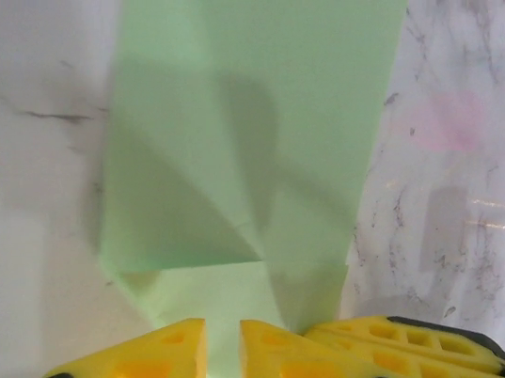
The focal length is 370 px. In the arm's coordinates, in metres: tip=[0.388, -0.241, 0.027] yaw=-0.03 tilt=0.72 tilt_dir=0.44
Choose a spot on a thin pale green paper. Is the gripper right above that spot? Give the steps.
Thin pale green paper: pixel (246, 102)
Where the gripper would land: (191, 317)
Error right in the picture ≈ 0.018 m
Error up in the picture ≈ 0.061 m
Picture right, in the arm's axes = (cos(yaw), sin(yaw)) = (cos(-0.03), sin(-0.03)) = (1.000, -0.030)
Picture up, in the arm's axes = (-sin(yaw), cos(yaw)) = (0.030, 1.000)
Move = error right × picture right + error up × picture up = 0.018 × (1.000, -0.030) + 0.061 × (0.030, 1.000) = (0.020, 0.060) m
New position = tip + move = (0.388, -0.241) + (0.020, 0.060) = (0.408, -0.181) m
Distance to move = √(0.020² + 0.060²) = 0.063 m
Lined up (within 0.02 m)? 0.063 ≥ 0.02, so no
